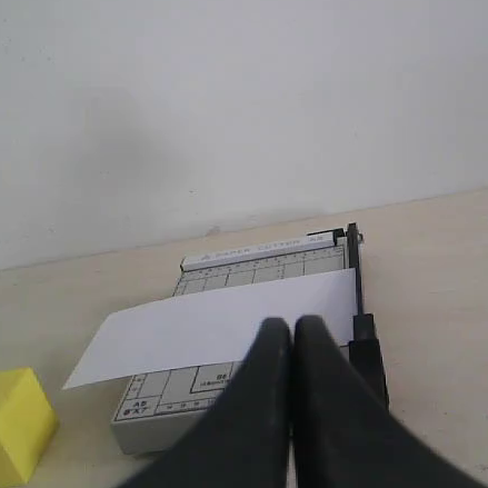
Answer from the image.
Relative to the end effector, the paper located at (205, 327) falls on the left.
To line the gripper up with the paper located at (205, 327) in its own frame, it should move 7.4 cm left and 19.3 cm down.
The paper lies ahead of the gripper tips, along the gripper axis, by 31.3 cm.
